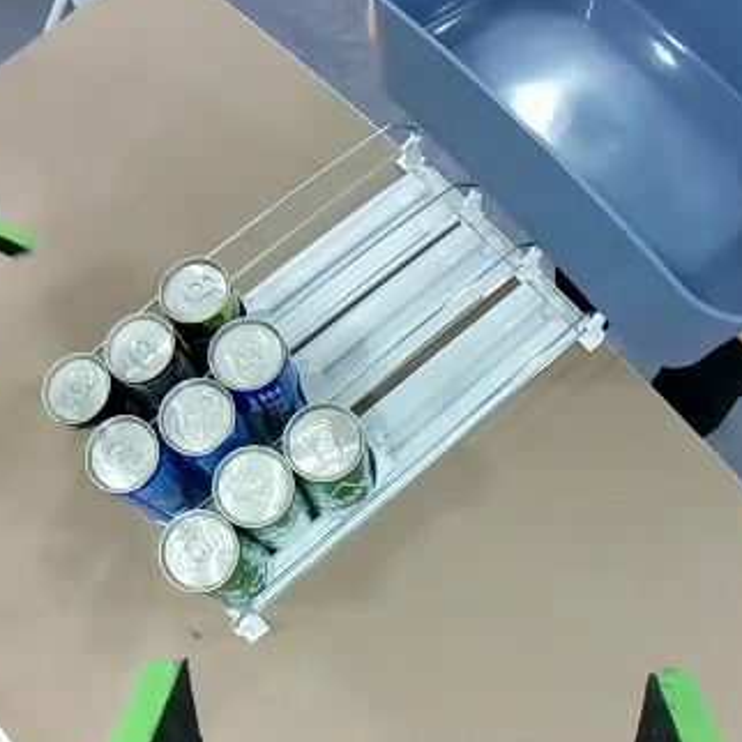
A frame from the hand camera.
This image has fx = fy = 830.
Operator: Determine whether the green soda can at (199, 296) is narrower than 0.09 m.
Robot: Yes
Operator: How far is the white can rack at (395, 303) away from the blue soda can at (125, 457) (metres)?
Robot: 0.273 m
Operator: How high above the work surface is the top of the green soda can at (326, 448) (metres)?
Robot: 0.143 m
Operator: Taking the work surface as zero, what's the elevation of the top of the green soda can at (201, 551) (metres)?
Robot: 0.145 m
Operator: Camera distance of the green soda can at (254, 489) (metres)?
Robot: 0.510 m
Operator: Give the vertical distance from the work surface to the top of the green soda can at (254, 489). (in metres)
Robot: 0.143 m
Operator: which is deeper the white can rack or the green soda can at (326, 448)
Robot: The white can rack
